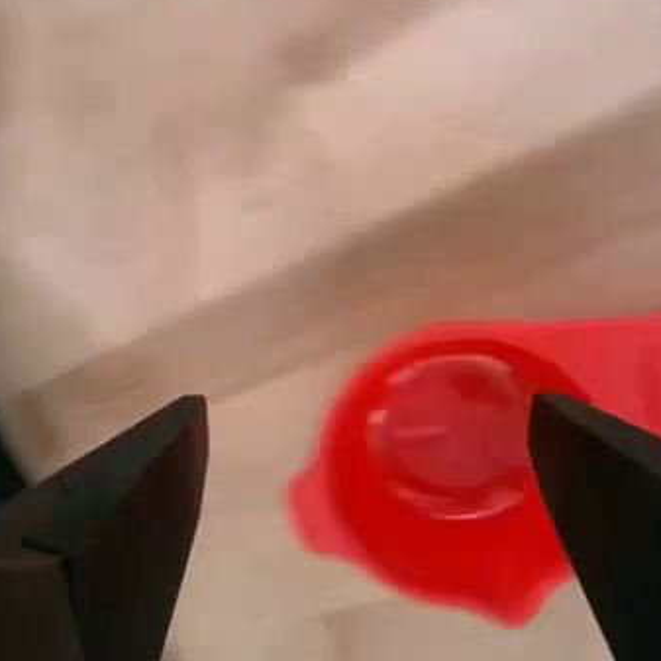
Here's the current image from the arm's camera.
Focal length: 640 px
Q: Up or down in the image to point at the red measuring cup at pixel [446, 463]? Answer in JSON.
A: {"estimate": "down"}
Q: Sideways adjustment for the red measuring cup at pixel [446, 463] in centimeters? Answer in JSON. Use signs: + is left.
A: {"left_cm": -2.3}
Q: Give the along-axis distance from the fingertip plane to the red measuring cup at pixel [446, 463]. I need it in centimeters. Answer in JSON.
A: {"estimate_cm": 3.5}
